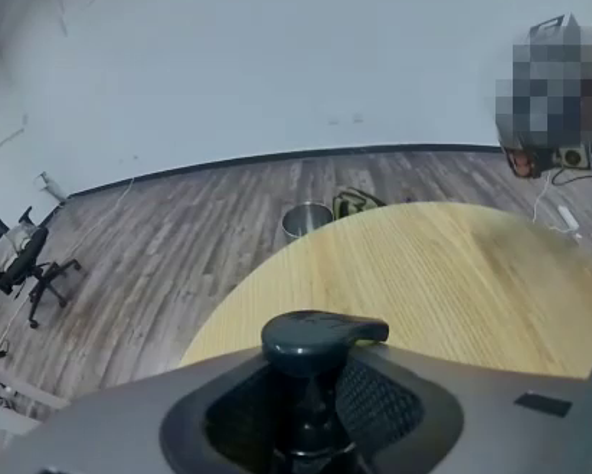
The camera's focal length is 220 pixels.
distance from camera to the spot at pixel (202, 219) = 1.78 m
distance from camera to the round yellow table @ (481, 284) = 0.20 m
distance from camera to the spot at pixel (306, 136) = 2.16 m
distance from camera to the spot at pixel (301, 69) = 1.69 m
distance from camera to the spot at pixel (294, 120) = 2.05 m
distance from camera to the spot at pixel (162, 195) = 2.27 m
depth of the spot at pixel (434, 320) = 0.19 m
